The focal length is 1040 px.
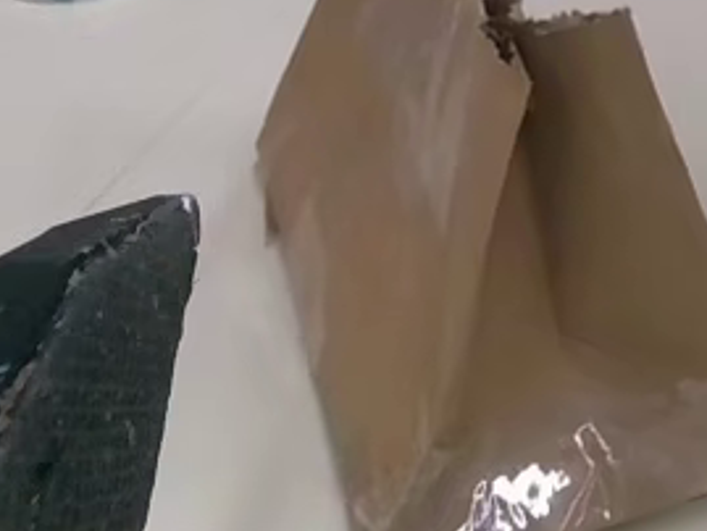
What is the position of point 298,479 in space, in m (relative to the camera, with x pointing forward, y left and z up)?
(0.274, 0.013, -0.054)

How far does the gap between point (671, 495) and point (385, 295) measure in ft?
0.27

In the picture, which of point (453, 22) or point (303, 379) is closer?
point (453, 22)

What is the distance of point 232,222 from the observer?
0.38 m

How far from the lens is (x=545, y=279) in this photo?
10.06 inches

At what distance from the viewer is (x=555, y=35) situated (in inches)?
8.70

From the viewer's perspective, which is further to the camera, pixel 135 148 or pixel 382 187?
pixel 135 148

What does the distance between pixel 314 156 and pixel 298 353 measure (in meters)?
0.06

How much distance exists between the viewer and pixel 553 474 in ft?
0.80

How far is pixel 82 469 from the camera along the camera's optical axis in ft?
0.26

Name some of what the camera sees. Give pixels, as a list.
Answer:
- brown paper bag (500,258)

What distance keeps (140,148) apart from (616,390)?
24.1 centimetres

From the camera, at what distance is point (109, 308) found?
83 millimetres

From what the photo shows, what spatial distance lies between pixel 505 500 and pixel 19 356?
185 mm

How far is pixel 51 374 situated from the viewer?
0.07m

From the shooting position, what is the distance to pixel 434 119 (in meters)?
0.23

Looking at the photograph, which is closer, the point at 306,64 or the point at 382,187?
the point at 382,187

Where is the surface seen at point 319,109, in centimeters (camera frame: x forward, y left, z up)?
(31.9, 1.0, 4.9)
